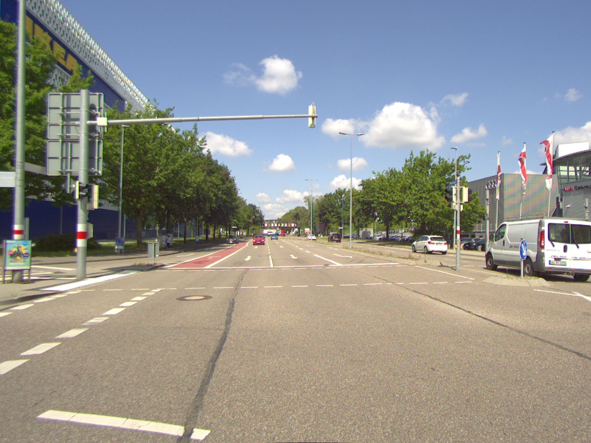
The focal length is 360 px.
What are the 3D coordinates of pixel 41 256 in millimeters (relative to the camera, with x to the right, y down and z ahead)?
(-16443, 2197, 24297)

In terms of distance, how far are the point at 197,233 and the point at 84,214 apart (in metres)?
54.5

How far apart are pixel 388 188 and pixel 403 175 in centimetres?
261

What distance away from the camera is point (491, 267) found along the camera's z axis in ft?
47.9

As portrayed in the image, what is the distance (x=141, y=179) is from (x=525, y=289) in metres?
33.2

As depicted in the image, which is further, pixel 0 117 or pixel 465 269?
pixel 0 117

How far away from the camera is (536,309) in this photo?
7.15 metres

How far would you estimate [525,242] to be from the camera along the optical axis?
12.0 metres

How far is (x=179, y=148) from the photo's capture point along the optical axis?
120 feet

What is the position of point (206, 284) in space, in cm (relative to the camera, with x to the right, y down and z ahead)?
(-280, 193, 1164)

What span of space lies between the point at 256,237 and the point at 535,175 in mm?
47362

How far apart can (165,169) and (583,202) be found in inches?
1670

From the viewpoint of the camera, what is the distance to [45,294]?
9891 millimetres

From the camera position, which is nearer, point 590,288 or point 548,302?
point 548,302

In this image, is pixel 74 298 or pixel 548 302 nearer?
pixel 548 302

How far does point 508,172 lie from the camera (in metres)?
59.3

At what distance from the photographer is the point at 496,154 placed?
105 feet

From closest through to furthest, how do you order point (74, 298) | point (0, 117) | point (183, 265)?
1. point (74, 298)
2. point (183, 265)
3. point (0, 117)

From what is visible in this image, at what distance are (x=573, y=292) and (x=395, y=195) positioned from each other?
37.5 m

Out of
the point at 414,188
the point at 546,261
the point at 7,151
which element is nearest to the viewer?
the point at 546,261

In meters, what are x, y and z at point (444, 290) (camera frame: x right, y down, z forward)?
(4.02, 1.79, 9.60)

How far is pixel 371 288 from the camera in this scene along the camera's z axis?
10.2m

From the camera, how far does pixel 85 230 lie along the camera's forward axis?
508 inches
